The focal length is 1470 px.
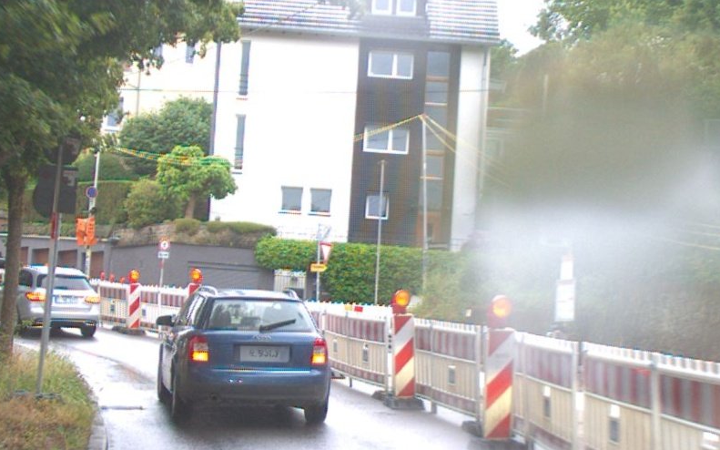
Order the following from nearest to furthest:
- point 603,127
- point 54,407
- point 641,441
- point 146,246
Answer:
point 641,441 < point 54,407 < point 146,246 < point 603,127

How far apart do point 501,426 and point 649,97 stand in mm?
45996

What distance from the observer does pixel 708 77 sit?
195 feet

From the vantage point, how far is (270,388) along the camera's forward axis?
1529 cm

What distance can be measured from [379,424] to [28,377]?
4060 mm

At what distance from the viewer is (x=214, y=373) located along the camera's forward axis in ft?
50.2

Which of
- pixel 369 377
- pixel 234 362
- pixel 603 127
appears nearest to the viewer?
pixel 234 362

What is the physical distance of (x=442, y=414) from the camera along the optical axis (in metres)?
17.4

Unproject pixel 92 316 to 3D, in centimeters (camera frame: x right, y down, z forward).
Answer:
(-581, 190, 3237)

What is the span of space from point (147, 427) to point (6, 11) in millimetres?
6657

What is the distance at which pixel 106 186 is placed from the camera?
59395 mm

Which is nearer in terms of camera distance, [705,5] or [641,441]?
[641,441]

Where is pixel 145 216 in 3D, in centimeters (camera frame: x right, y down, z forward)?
(-805, -29, 5595)

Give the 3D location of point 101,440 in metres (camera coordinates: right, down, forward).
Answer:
(-2.24, 1.78, 12.82)

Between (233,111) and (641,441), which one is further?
(233,111)

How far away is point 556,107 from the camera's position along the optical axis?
61215 millimetres

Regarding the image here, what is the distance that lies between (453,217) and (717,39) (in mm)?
13782

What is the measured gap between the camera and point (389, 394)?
19.5 meters

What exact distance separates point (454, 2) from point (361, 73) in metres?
5.21

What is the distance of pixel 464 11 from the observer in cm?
5851

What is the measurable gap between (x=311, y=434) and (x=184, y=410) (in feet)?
5.43

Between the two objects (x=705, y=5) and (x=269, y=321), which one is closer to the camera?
(x=269, y=321)

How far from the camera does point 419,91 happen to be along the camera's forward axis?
56886 mm
